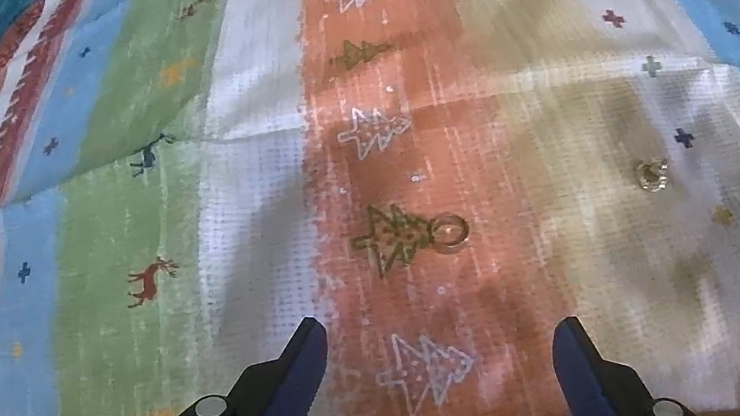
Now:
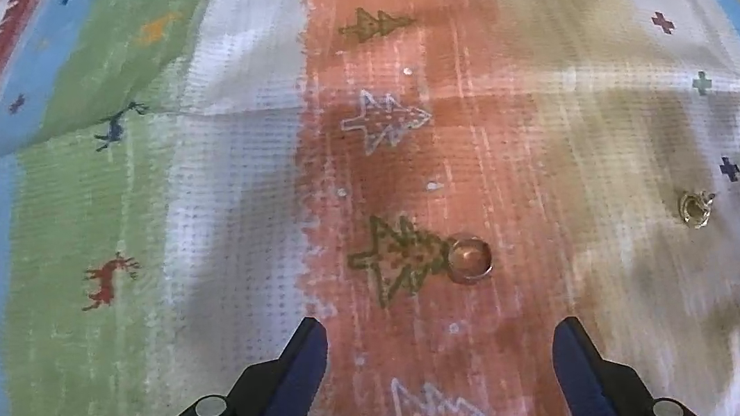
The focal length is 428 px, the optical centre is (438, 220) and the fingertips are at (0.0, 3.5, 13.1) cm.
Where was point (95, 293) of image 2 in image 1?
[139, 292]
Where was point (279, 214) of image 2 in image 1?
[293, 213]
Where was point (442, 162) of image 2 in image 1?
[422, 158]
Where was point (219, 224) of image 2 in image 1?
[243, 225]
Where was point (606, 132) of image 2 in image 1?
[563, 119]
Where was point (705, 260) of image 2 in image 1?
[665, 219]
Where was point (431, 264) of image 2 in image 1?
[419, 241]
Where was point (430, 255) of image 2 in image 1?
[417, 233]
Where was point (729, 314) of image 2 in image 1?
[695, 265]
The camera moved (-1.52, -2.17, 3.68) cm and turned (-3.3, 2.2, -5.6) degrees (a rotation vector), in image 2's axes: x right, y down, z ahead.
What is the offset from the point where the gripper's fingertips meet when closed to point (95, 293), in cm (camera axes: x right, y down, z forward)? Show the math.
In image 1: (139, 292)
Lens distortion: too large to triangulate
Estimated depth: about 14.8 cm
Right of the camera: about -15.8 cm
Down from the camera: about 3.4 cm
Offset = (right, down, depth) - fingertips = (-15.8, 3.4, 14.8) - (0.0, 3.5, 13.1) = (-15.8, -0.1, 1.7) cm
Would closing now pinch that exact spot? no
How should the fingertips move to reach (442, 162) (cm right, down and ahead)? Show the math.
In image 1: (422, 158)
Lens distortion: small
With the camera's turn undone = (422, 158) rotated by (3.3, -2.2, 5.6) degrees = (413, 130)
Disparity in y = 130 - 162 = -32 px
Pixels from centre = 130 - 220 = -90 px
Depth = (focal length * move down - pixels from centre * move ahead) / disparity = (428 * (-2.17) - (-90) * 3.68) / (-32) = (-928.76 - (-331.2)) / (-32) = -597.56 / (-32) = 18.7 cm
Right of the camera = (x - centre x) * depth / focal length = (442 - 438) * 18.7 / 428 = 0.2 cm
Down from the camera = (y - centre y) * depth / focal length = (162 - 220) * 18.7 / 428 = -2.5 cm
Offset = (right, down, depth) - fingertips = (0.2, -2.5, 18.7) - (0.0, 3.5, 13.1) = (0.2, -6.0, 5.6) cm
Would closing now pinch that exact spot? no
